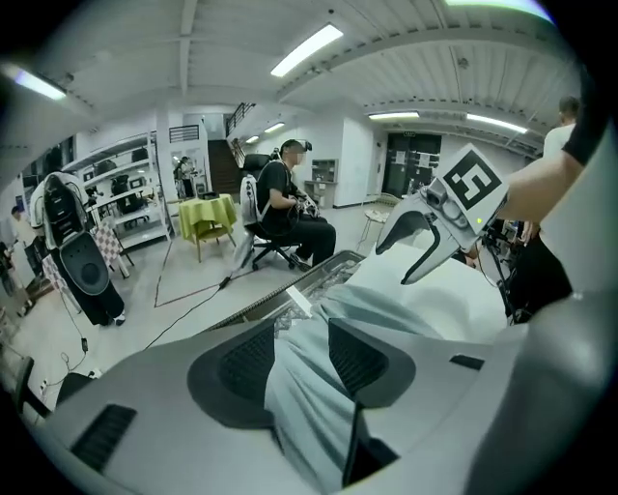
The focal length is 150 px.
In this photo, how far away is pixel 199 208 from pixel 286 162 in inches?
37.71

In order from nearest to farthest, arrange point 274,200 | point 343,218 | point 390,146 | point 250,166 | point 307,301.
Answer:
point 307,301 < point 274,200 < point 250,166 < point 343,218 < point 390,146

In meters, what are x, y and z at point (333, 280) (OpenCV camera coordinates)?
(0.085, 0.103, 0.443)

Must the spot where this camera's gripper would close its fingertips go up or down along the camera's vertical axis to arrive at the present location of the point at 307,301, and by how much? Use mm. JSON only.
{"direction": "down", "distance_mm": 88}

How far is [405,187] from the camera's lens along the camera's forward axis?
4.283m

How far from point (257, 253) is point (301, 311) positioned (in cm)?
154.5

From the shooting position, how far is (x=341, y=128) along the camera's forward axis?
287.9 centimetres

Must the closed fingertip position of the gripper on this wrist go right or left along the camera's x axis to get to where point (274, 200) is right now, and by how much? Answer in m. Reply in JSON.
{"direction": "left", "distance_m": 0.242}

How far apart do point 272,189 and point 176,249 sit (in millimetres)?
1936

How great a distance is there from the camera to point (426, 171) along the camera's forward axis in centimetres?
358.5

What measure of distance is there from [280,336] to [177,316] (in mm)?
1257

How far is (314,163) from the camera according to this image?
3817mm

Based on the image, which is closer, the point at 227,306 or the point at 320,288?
the point at 320,288

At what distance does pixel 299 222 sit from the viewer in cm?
111.7

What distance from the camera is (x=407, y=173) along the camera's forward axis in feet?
13.325

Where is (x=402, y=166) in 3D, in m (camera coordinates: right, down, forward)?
(3.315, -2.812, 4.120)

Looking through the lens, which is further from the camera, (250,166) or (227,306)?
(250,166)

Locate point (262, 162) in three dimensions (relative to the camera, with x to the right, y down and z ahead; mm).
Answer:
(-468, -902, 1380)

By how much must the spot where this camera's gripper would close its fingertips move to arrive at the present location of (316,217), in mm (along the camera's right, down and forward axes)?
(80, -331, 1178)

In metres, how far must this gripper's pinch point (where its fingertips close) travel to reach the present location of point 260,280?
1.372

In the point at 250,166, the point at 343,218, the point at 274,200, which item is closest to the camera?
the point at 274,200

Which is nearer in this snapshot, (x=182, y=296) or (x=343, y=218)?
(x=182, y=296)

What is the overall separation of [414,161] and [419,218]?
5684 millimetres

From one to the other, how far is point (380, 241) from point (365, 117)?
4877 mm

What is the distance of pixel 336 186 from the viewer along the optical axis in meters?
3.569

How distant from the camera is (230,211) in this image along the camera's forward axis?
1.518 metres

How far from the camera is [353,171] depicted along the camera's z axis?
366.2 cm
